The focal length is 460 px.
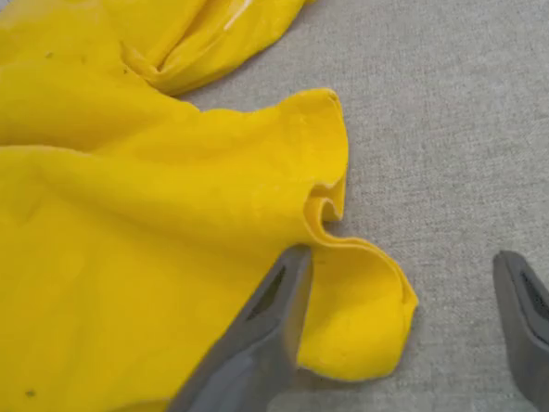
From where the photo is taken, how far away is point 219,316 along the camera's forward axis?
0.409ft

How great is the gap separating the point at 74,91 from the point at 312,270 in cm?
13.3

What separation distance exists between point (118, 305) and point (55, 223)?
0.146 feet

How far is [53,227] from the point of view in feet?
0.551

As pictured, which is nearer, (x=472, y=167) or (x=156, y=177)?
(x=472, y=167)

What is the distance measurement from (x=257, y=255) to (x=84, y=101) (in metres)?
0.110

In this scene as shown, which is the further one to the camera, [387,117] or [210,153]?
[210,153]

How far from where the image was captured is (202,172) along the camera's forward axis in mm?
159

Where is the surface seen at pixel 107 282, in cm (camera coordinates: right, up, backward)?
(-4.7, -2.2, -14.7)

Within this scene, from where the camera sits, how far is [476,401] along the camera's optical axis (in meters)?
0.083

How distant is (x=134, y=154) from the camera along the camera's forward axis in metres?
0.185

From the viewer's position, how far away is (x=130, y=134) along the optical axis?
7.62 inches

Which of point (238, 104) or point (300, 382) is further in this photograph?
point (238, 104)

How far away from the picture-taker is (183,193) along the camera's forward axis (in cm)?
13.5

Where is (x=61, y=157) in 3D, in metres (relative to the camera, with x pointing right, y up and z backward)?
(-0.068, 0.016, -0.171)

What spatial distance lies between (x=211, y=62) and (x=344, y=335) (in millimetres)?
149

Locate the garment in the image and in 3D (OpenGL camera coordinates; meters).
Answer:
(357, 324), at (0.018, -0.026, -0.099)

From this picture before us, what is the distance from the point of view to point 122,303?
0.141 metres
